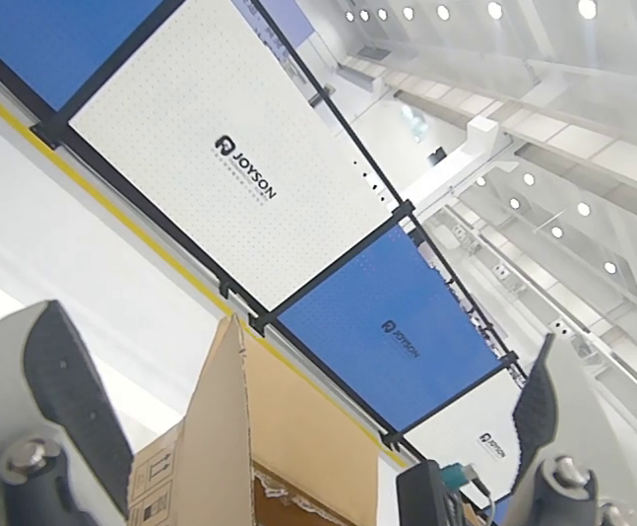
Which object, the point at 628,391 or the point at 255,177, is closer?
the point at 255,177

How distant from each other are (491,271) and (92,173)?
6211 millimetres

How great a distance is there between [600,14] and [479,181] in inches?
105.99

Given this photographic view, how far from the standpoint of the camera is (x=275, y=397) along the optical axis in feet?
1.591

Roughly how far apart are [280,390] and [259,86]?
2.017 m

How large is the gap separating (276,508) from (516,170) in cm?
793.5

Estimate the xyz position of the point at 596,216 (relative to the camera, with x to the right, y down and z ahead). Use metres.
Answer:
(3.937, -0.657, 6.800)

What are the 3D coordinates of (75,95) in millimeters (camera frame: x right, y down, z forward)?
(-1093, -755, 2143)

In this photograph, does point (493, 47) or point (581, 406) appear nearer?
point (581, 406)

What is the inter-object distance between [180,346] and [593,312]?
265.18 inches

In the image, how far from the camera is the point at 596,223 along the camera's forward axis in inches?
268.88

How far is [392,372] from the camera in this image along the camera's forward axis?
10.401ft

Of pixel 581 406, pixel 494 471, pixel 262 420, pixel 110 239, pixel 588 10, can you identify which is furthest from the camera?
pixel 588 10

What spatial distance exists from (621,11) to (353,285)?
5082 millimetres

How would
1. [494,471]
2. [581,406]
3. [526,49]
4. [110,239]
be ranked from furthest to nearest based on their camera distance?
[526,49] → [494,471] → [110,239] → [581,406]

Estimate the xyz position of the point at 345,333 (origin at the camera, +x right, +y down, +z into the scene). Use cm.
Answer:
(17.4, 44.8, 296.9)

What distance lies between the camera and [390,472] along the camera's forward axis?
317.8 cm

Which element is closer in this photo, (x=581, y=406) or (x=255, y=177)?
(x=581, y=406)

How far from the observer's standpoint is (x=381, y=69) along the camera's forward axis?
7426 mm

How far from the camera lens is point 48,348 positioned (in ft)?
0.288

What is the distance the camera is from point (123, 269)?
6.754 feet

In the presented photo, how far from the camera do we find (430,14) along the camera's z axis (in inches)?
314.98

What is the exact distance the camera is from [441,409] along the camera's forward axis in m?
3.380
